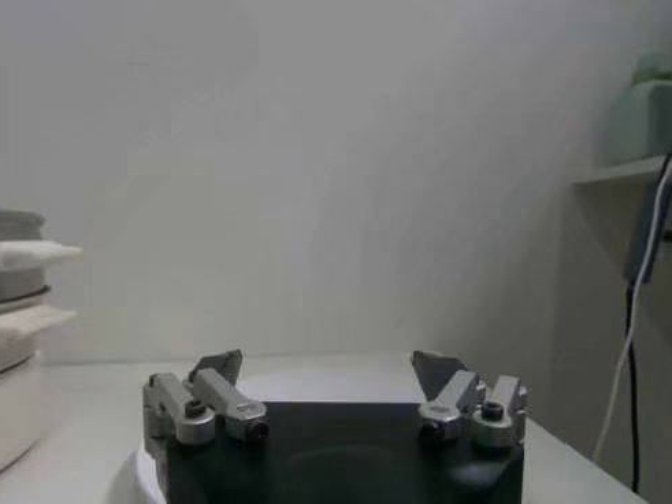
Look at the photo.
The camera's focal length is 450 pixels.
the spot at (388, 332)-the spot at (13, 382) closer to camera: spot at (13, 382)
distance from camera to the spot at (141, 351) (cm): 69
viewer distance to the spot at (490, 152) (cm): 78
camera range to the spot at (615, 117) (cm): 81
